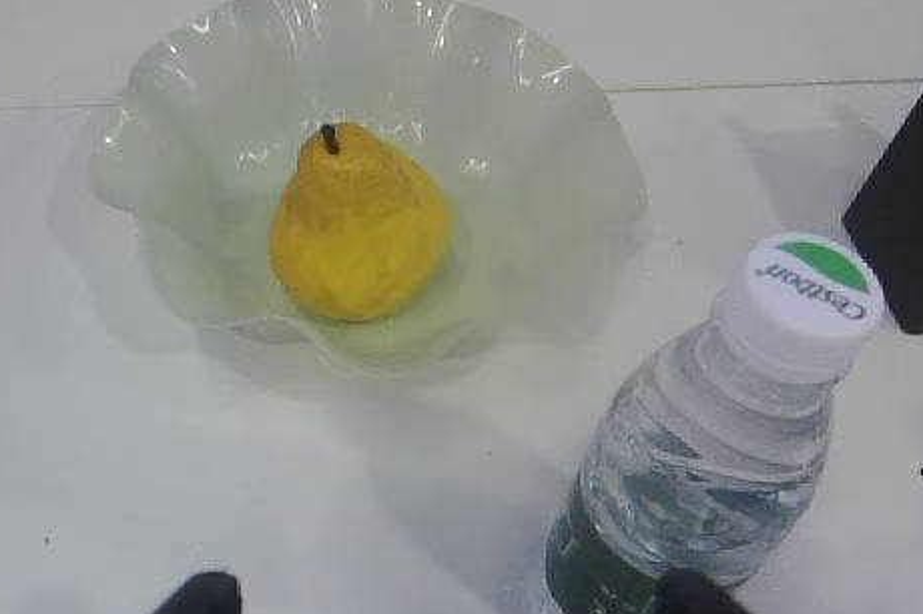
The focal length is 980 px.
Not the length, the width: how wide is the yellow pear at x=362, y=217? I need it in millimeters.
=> Approximately 67 mm.
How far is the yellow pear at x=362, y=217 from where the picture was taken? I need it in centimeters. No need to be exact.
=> That's 36 cm.
